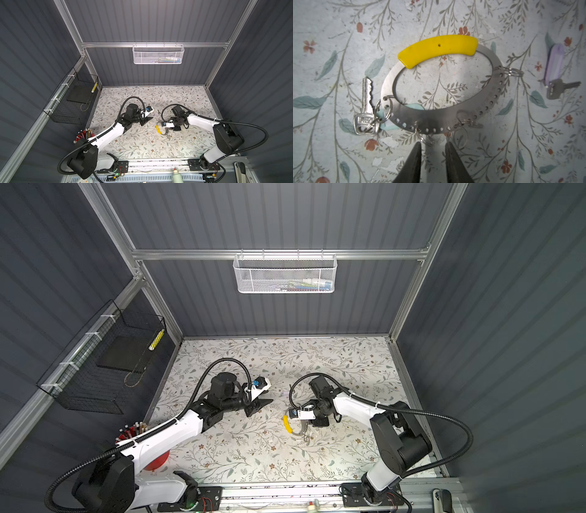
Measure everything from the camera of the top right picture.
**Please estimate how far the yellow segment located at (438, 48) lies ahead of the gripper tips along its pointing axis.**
Approximately 4.7 centimetres

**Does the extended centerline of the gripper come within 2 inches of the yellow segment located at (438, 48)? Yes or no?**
No

